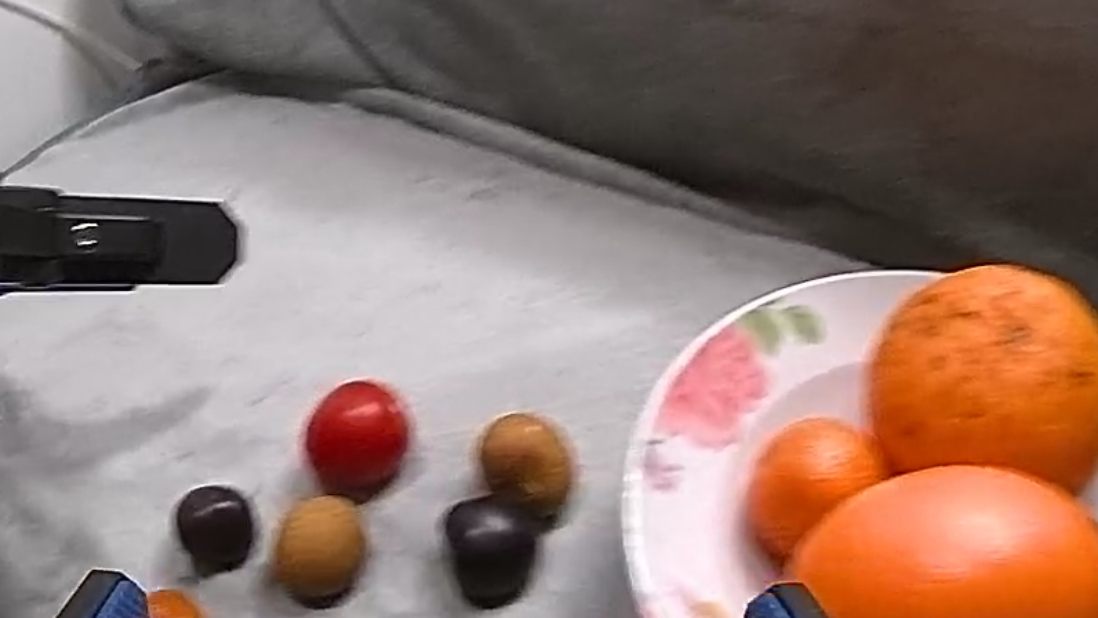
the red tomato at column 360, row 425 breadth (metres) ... 0.031
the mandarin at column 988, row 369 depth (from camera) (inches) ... 6.8
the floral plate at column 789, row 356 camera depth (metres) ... 0.236
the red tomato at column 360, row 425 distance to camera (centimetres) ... 23.9
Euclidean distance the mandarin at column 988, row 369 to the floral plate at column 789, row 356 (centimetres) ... 6.9
